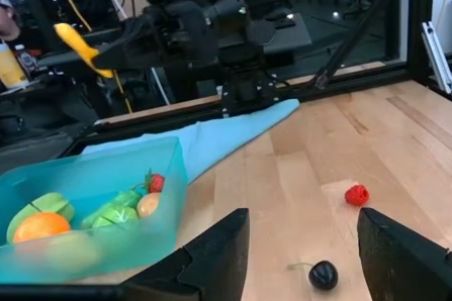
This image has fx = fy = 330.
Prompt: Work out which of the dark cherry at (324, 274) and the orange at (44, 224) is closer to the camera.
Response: The dark cherry.

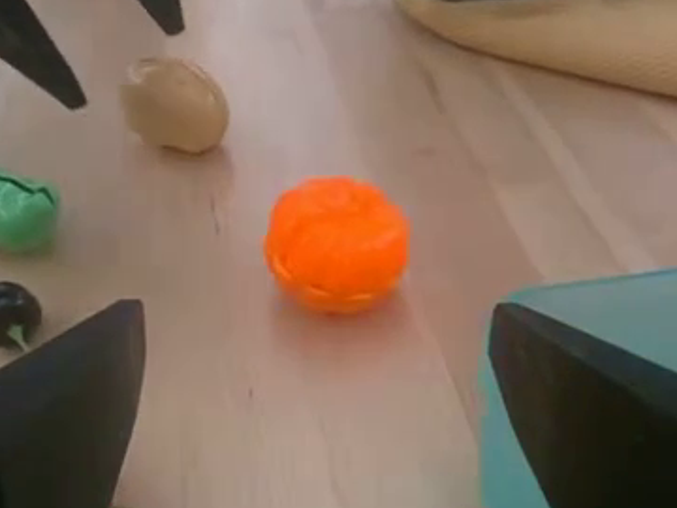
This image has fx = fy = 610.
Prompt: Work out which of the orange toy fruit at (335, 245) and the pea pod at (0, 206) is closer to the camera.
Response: The orange toy fruit.

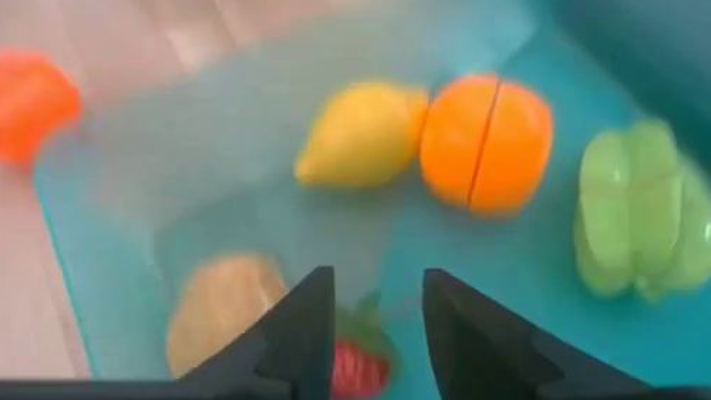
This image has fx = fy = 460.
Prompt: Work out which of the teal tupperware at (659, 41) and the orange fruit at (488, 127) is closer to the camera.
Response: The orange fruit.

